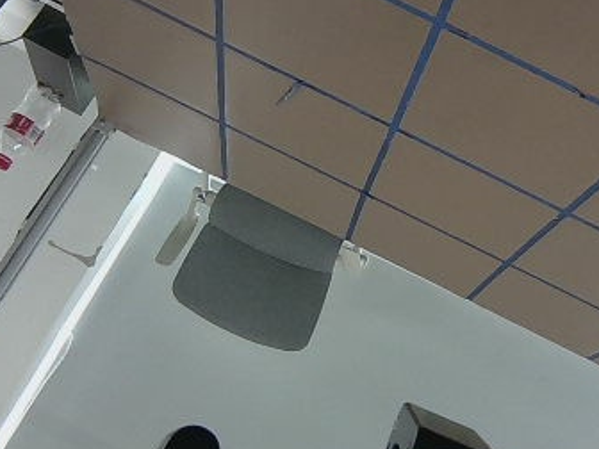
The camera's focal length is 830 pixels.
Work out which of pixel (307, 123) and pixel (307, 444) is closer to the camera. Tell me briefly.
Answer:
Should be pixel (307, 123).
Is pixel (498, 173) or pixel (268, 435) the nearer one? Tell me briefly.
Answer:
Pixel (498, 173), by the look of it.
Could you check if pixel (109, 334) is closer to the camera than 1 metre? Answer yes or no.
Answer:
No
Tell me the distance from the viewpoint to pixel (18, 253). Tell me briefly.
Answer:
Maybe 1.61 metres.
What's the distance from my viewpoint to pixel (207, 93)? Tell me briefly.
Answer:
1.19 metres, roughly.
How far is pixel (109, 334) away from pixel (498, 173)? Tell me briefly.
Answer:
1.34 metres
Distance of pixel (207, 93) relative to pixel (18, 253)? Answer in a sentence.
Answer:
That's roughly 0.62 metres.
